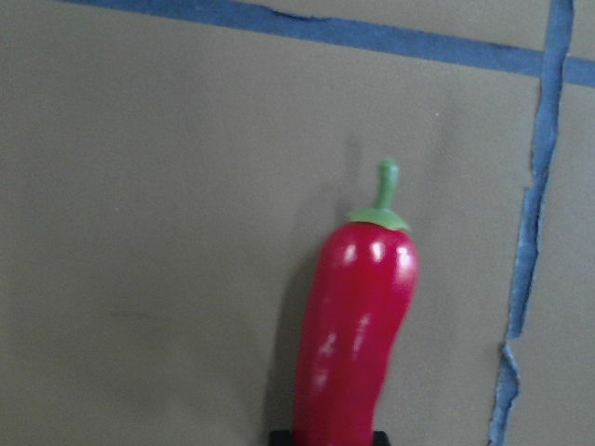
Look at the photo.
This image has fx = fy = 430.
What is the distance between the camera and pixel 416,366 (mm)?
Approximately 163 mm.
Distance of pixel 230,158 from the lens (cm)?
Approximately 15.9 cm.
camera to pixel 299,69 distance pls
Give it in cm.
Approximately 16.0 cm.
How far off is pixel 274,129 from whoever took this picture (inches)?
Approximately 6.3 in.
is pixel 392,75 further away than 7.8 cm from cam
Yep.
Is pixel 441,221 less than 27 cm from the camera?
Yep.
